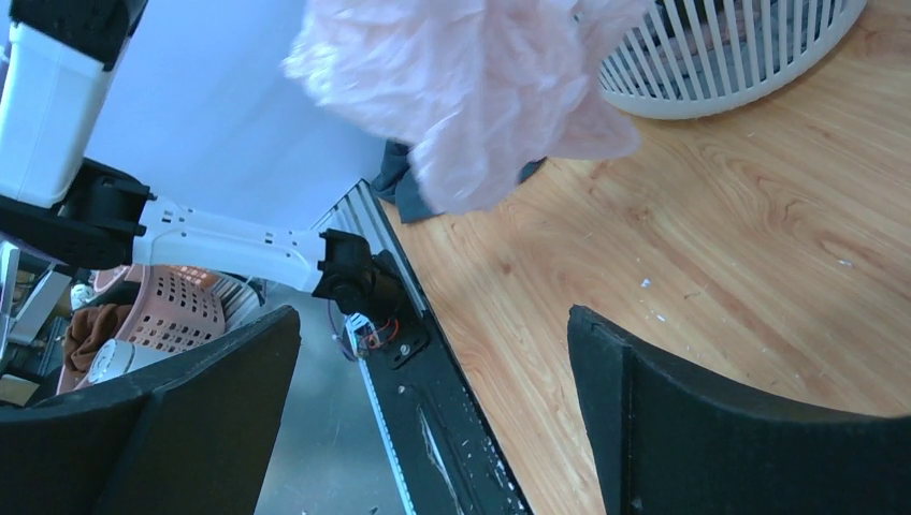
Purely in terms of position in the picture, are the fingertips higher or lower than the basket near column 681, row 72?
lower
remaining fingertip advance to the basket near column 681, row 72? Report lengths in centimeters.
34.1
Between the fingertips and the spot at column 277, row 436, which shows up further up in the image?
the fingertips
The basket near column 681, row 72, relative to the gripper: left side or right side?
right
